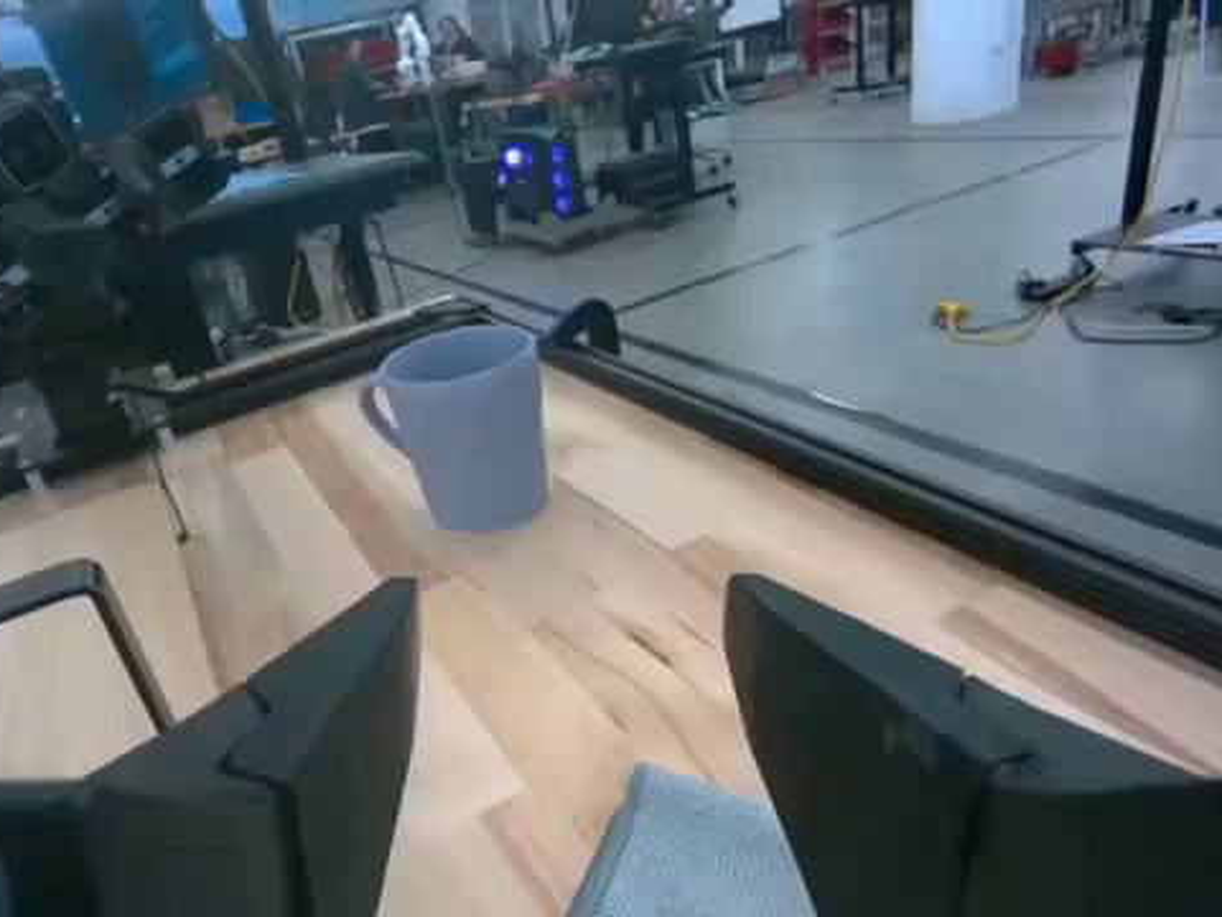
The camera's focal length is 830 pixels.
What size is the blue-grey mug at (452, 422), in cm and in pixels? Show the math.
Actual size: about 11.5 cm
Edges: (447, 333), (459, 531)
Apparent size = sqrt((459 - 447)^2 + (531 - 333)^2) = 198 px
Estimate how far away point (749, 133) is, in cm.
593.7
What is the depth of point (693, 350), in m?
3.236
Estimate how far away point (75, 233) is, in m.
0.521
